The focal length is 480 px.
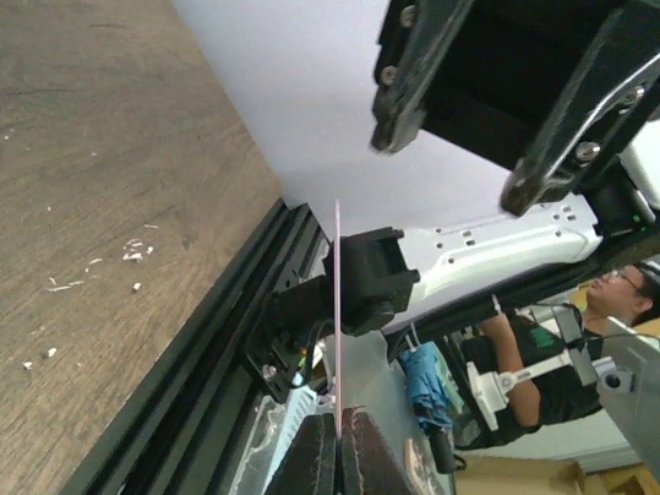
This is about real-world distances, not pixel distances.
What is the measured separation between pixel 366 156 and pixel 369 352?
0.304 m

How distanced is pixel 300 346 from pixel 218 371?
0.119 metres

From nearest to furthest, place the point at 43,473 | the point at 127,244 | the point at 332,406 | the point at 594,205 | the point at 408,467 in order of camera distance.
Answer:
the point at 43,473 → the point at 127,244 → the point at 594,205 → the point at 332,406 → the point at 408,467

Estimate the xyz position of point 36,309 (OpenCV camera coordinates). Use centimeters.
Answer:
(-16.5, 3.5, 26.7)

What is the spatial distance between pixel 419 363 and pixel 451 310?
4.72 inches

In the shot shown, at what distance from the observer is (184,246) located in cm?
42.8

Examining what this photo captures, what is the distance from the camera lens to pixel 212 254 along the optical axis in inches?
18.35

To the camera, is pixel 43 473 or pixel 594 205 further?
pixel 594 205

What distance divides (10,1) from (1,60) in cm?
6.7

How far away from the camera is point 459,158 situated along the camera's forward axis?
28.84 inches

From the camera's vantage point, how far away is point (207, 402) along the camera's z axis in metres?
0.361

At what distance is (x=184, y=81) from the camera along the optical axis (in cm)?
57.5

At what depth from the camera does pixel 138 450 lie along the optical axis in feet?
0.951

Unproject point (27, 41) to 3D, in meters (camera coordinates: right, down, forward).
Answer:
(-0.224, -0.152, 0.360)

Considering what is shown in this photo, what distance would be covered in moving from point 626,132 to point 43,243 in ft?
1.011

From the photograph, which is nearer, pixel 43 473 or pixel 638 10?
pixel 638 10

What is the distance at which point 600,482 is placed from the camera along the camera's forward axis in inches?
121.41

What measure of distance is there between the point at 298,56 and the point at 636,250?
50.7 cm

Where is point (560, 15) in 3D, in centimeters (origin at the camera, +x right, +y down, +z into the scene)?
(7.3, -7.3, 15.2)

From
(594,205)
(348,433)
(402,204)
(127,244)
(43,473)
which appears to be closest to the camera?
(348,433)

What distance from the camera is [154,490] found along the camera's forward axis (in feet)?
0.922

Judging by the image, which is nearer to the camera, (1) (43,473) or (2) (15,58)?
(1) (43,473)

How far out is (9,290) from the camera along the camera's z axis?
0.258 m
